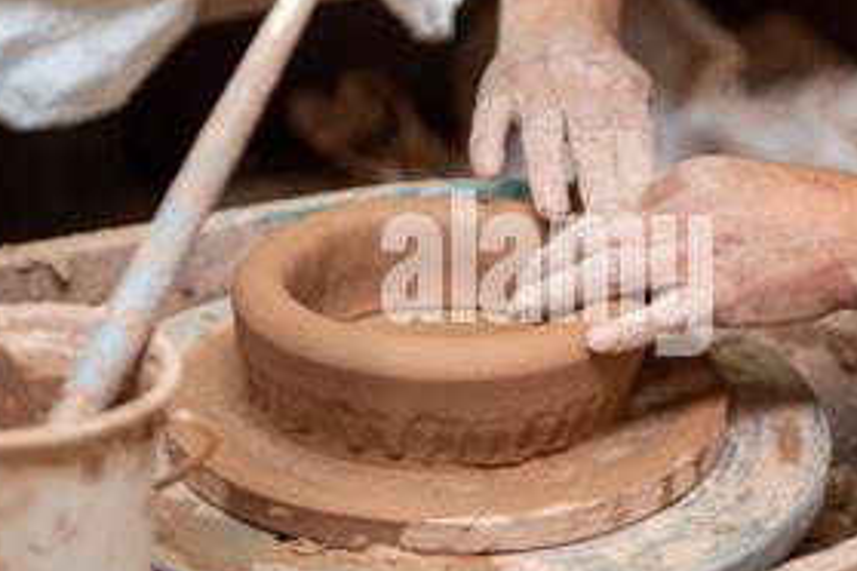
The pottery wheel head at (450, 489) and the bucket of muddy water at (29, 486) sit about 0.9 feet from each other.
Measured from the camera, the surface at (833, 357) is 5.5 feet away.
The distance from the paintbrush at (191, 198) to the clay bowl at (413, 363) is 0.6 feet.
